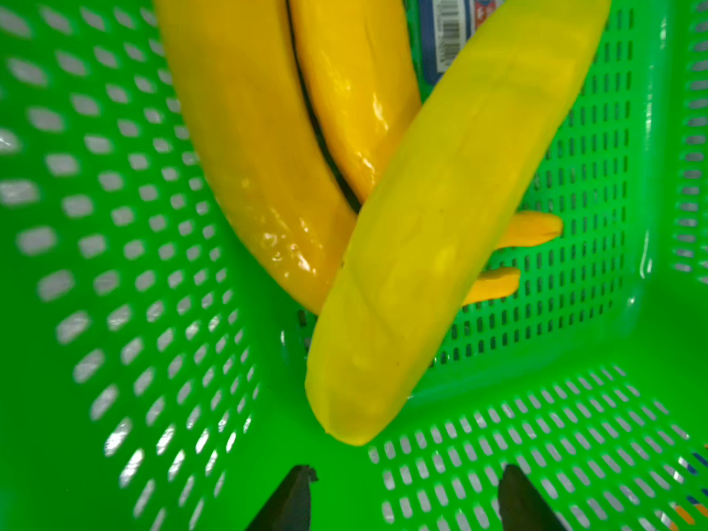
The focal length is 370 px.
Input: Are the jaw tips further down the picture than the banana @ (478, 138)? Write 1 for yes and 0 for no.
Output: 1
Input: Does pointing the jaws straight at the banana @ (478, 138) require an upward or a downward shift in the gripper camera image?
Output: up
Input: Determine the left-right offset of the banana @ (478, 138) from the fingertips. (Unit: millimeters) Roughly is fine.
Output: right by 18 millimetres
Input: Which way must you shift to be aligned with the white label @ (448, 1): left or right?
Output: right
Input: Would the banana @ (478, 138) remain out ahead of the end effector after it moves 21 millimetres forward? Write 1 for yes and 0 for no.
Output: 1
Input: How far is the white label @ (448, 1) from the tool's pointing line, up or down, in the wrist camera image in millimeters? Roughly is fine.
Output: up by 112 millimetres
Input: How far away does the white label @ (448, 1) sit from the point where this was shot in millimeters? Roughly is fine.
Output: 141 millimetres
